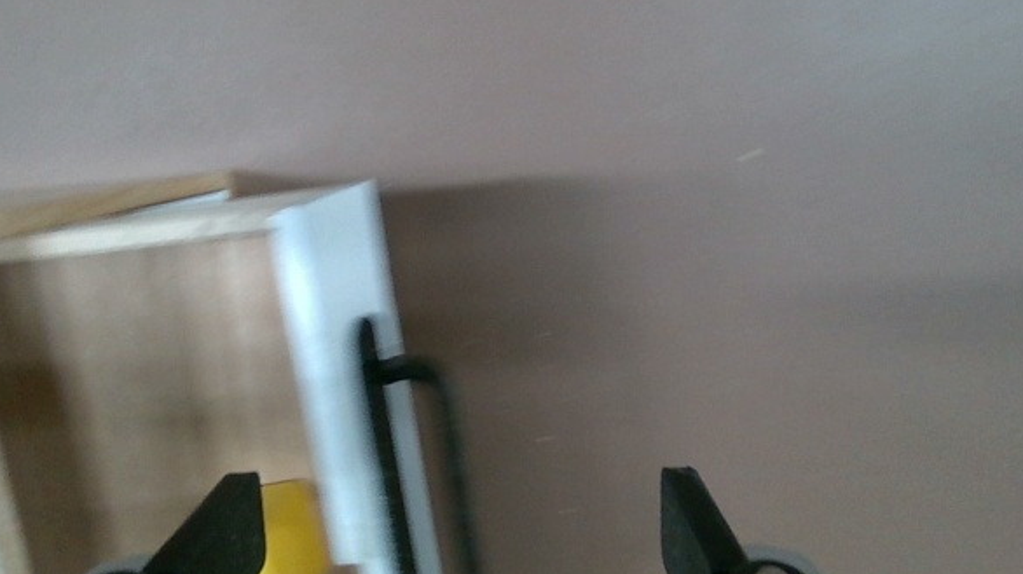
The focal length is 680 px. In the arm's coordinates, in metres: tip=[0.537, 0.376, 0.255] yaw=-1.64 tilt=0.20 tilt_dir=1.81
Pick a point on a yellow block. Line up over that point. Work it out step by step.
Yellow block: pixel (295, 567)
Where the gripper would land: (568, 256)
Error right in the picture ≈ -0.118 m
Error up in the picture ≈ -0.129 m
Picture right, in the arm's axes = (cos(yaw), sin(yaw)) = (cos(-1.64), sin(-1.64)) = (-0.069, -0.998)
Picture up, in the arm's axes = (-sin(yaw), cos(yaw)) = (0.998, -0.069)
Move = error right × picture right + error up × picture up = -0.118 × (-0.069, -0.998) + (-0.129) × (0.998, -0.069) = (-0.121, 0.127) m
New position = tip + move = (0.537, 0.376) + (-0.121, 0.127) = (0.416, 0.503) m
Length of the move = √((-0.121)² + 0.127²) = 0.175 m
Lined up before moving (within 0.02 m)? 0.175 ≥ 0.02, so no
